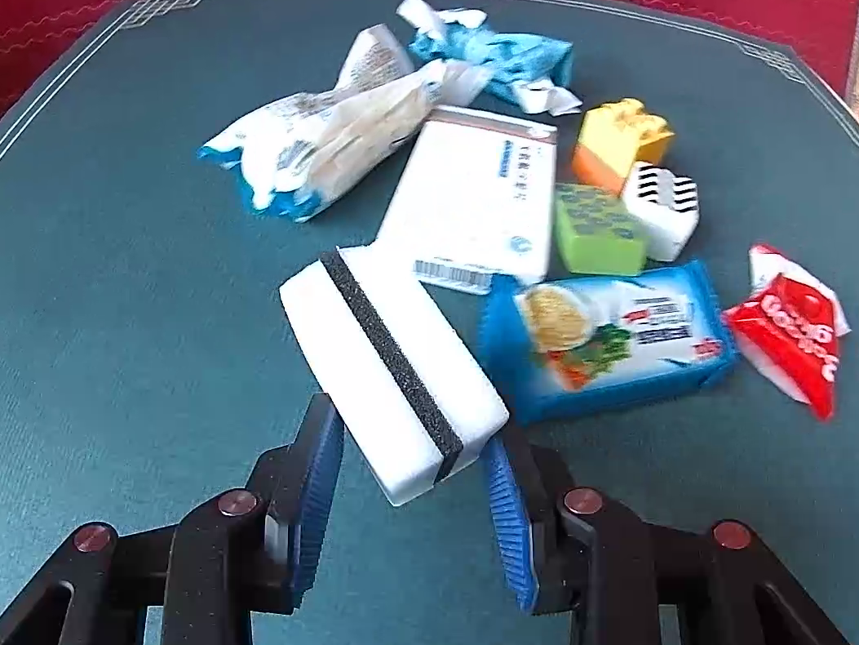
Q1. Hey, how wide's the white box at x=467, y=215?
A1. About 63 millimeters across.

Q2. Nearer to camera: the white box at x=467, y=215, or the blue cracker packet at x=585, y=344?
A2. The blue cracker packet, by the look of it.

